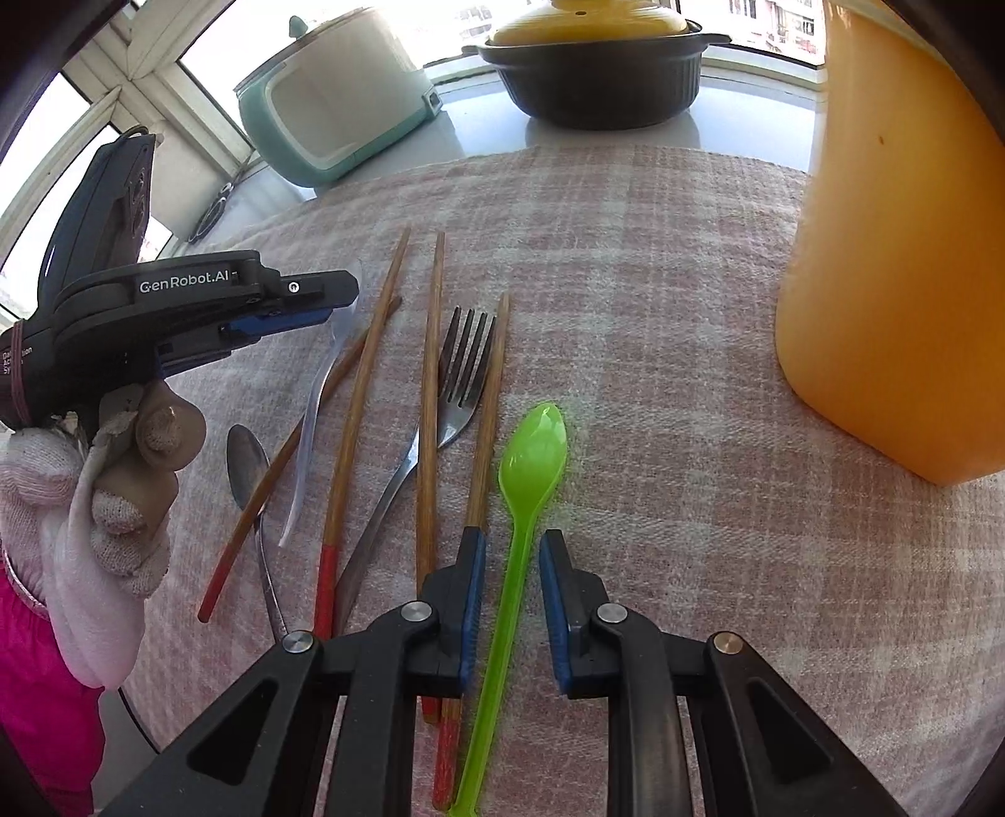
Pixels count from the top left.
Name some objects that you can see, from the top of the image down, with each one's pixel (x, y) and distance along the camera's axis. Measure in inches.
1. metal fork: [463, 363]; 6.3 in
2. metal spoon: [247, 460]; 6.8 in
3. green plastic spoon: [532, 466]; 5.1 in
4. wooden chopstick: [341, 478]; 6.2 in
5. wooden chopstick: [264, 489]; 6.6 in
6. wooden chopstick: [426, 508]; 5.6 in
7. wooden chopstick: [451, 713]; 4.4 in

